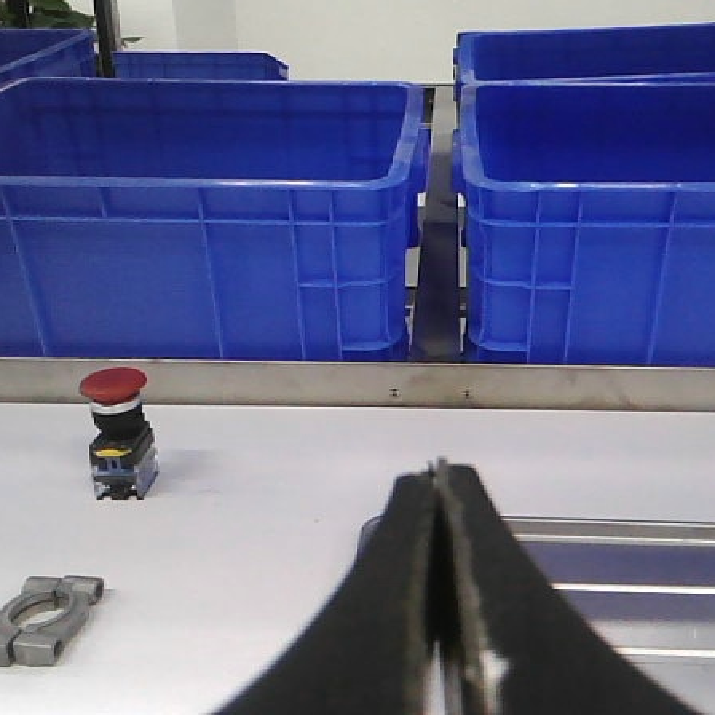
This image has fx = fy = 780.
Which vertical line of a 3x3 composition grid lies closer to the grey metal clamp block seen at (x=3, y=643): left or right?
left
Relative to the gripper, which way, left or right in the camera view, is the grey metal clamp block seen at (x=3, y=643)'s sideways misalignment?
left
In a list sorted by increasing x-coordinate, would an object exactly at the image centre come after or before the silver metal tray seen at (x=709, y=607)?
before
